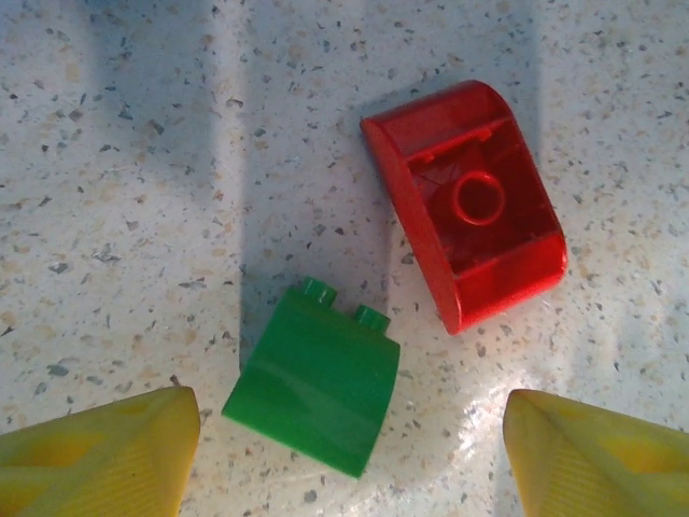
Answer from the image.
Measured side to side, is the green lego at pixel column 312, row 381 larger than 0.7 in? Yep
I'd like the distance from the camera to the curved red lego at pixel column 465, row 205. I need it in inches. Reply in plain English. The distance between the lens and the curved red lego at pixel column 465, row 205 is 4.0 in.
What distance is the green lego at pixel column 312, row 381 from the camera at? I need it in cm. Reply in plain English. From the lens, the green lego at pixel column 312, row 381 is about 8.8 cm away.
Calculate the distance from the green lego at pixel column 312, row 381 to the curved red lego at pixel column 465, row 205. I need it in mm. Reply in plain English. In the real scene, the green lego at pixel column 312, row 381 and the curved red lego at pixel column 465, row 205 are separated by 55 mm, point to point.
